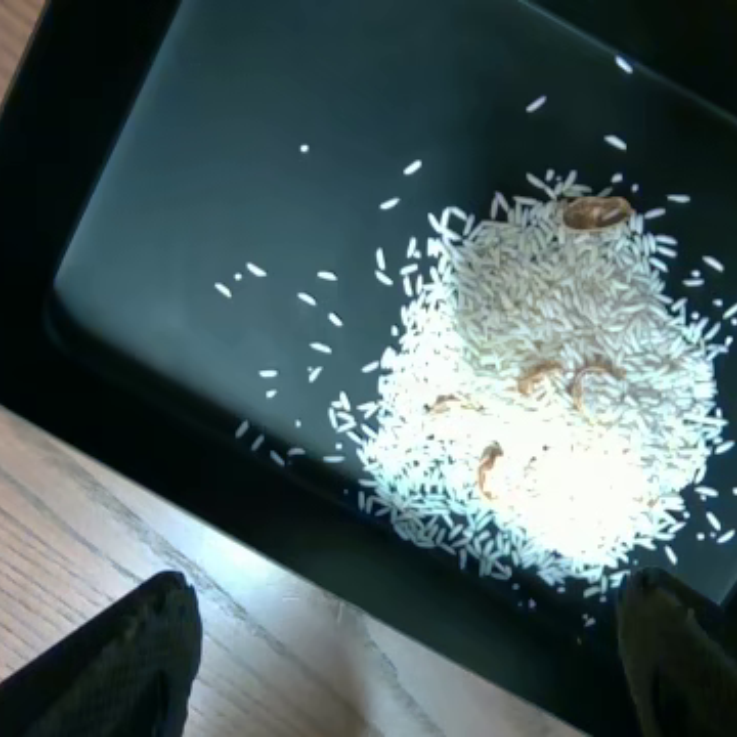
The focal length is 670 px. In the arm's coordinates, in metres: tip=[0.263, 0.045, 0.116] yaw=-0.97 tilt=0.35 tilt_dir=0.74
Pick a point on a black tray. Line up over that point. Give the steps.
Black tray: at (103, 340)
Going straight down, the gripper lands at: (418, 431)
Error right in the picture ≈ -0.106 m
Error up in the picture ≈ 0.028 m
Picture right, in the arm's axes = (cos(yaw), sin(yaw)) = (cos(-0.97), sin(-0.97)) = (0.565, -0.825)
Picture up, in the arm's axes = (-sin(yaw), cos(yaw)) = (0.825, 0.565)
Move = error right × picture right + error up × picture up = -0.106 × (0.565, -0.825) + 0.028 × (0.825, 0.565) = (-0.037, 0.103) m
Goal = tip + move = (0.263, 0.045) + (-0.037, 0.103) = (0.226, 0.148) m
Length of the move = √((-0.037)² + 0.103²) = 0.109 m
Lined up to begin with (within 0.02 m)? 0.109 ≥ 0.02, so no
